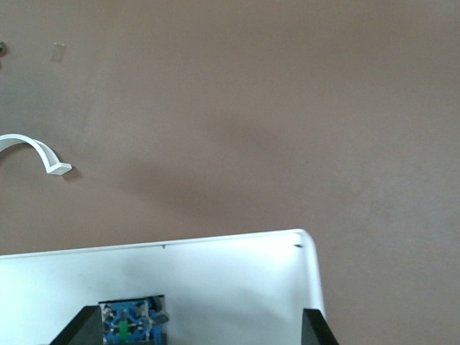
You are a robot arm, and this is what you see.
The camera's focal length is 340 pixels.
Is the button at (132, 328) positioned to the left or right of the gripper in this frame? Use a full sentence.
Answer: The button at (132, 328) is positioned to the gripper's left.
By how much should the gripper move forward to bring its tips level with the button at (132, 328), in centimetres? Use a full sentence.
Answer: Along the gripper's pointing direction, the button at (132, 328) lies ahead of the fingertips by 4.0 centimetres.
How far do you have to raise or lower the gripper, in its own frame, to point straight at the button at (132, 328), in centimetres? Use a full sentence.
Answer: The up/down move of the end effector in its own frame that lines it up with the button at (132, 328) is 2.9 centimetres down.
